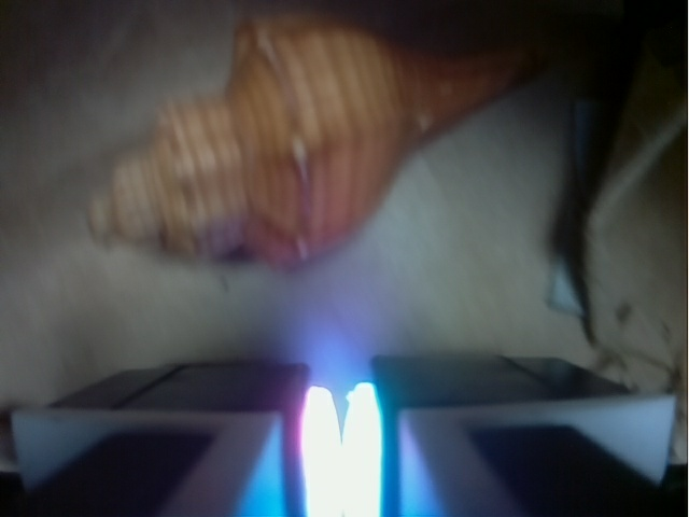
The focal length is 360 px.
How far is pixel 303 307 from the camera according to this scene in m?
0.068

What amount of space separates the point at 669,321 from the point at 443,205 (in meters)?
0.061

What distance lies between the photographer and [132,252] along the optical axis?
6.4 cm

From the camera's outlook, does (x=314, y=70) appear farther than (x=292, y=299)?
No

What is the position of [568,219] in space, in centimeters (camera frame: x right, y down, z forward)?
(5.1, -0.9, 7.3)

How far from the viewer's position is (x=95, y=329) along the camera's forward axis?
0.063 metres

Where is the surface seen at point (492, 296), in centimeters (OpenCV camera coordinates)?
(3.4, 0.7, 7.1)

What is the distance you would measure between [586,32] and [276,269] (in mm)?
87

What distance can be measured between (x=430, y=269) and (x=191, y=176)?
0.047 meters

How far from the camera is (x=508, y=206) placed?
0.072 m

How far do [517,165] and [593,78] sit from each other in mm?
29

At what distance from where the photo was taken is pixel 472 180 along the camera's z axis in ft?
0.236

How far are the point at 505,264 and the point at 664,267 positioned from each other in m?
0.041

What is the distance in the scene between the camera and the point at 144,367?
0.209ft

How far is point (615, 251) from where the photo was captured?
0.241ft

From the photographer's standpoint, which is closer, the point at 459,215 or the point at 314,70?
the point at 314,70

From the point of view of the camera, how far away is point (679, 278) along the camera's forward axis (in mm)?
75

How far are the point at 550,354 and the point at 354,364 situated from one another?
0.137ft

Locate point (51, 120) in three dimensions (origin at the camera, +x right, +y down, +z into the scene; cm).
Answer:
(-4.8, -2.5, 5.7)

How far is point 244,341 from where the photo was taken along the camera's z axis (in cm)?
6.6
